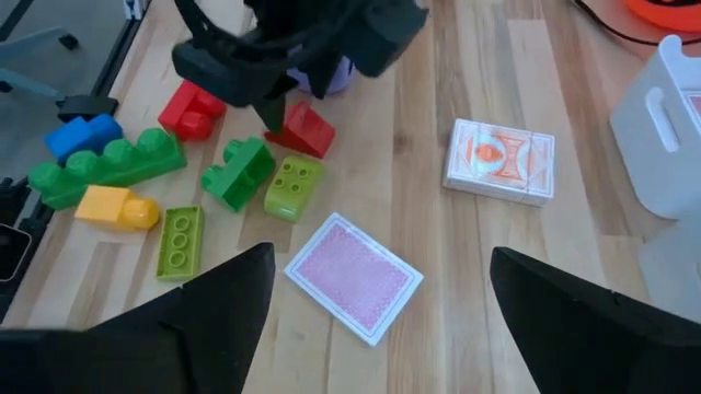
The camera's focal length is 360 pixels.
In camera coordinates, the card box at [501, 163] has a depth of 317 mm.
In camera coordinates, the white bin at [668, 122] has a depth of 279 mm.
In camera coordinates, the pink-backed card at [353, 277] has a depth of 279 mm.
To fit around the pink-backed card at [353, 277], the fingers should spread 91 mm.
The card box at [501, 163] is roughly 92 mm across.
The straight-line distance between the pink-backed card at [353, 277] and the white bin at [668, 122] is 278 mm.
